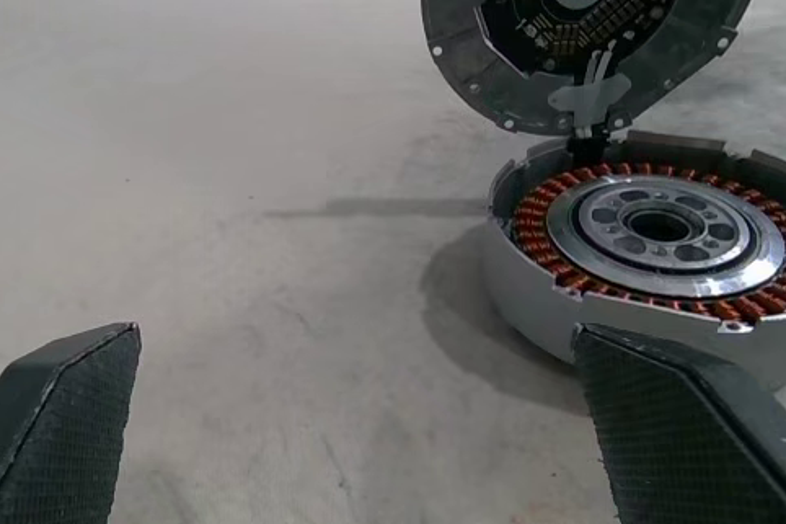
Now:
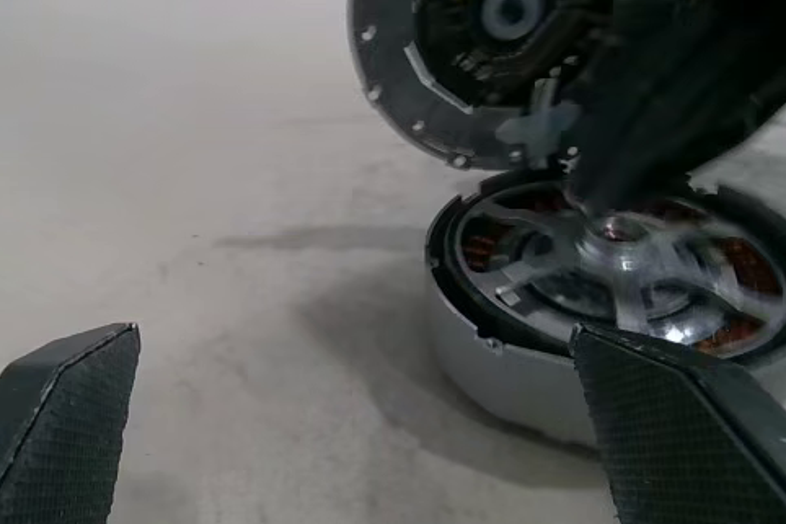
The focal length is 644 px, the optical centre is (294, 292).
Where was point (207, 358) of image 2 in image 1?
[268, 306]
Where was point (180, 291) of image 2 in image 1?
[238, 246]
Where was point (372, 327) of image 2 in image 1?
[425, 283]
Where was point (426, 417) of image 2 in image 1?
[479, 364]
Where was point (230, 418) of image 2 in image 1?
[292, 360]
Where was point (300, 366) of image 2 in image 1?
[357, 316]
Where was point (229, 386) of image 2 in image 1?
[289, 331]
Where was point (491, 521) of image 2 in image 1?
[543, 456]
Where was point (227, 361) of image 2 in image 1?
[287, 310]
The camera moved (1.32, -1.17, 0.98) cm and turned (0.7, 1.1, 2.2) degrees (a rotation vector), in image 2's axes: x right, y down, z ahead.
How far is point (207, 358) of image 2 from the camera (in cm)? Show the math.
Same point in image 1: (268, 306)
Lens distortion: small
Without the rotation = (268, 306) rotated by (-0.7, -1.1, -2.2) degrees = (256, 315)
Parallax in x = 256 - 207 = 49 px
Pixels from centre = 256 - 294 = -38 px
Depth = (focal length * move right - pixels from centre * move ahead) / parallax = (644 * 1.32 - (-38) * 0.98) / 49 = (850.08 - (-37.24)) / 49 = 887.32 / 49 = 18.1 cm
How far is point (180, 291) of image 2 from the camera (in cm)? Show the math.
Same point in image 1: (238, 246)
Lens distortion: small
Without the rotation = (238, 246) rotated by (-0.7, -1.1, -2.2) degrees = (224, 256)
Parallax in x = 224 - 180 = 44 px
Pixels from centre = 224 - 294 = -70 px
Depth = (focal length * move right - pixels from centre * move ahead) / parallax = (644 * 1.32 - (-70) * 0.98) / 44 = (850.08 - (-68.6)) / 44 = 918.68 / 44 = 20.9 cm
